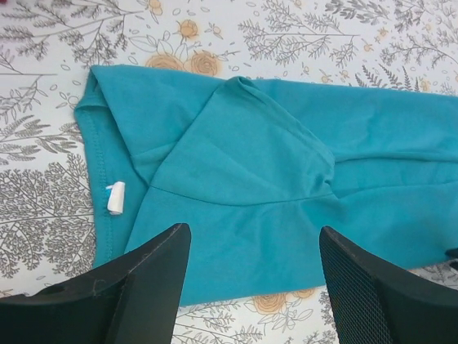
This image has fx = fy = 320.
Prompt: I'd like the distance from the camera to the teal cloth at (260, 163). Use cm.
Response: 31.2 cm

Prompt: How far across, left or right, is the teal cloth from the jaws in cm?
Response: 0.6 cm to the right

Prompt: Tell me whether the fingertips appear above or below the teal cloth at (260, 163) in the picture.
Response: below

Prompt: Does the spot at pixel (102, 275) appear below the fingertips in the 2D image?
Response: yes

